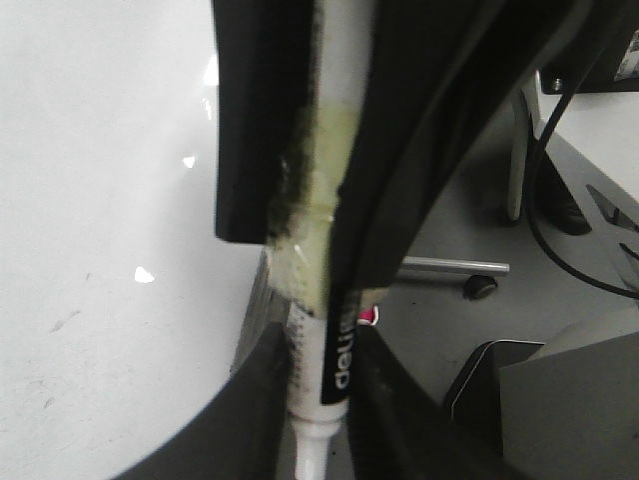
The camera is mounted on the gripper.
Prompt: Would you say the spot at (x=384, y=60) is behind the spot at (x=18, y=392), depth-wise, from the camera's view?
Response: No

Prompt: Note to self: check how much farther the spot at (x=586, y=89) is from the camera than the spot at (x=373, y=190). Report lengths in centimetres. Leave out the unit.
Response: 29.9

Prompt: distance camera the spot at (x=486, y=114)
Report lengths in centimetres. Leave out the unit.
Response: 8.4

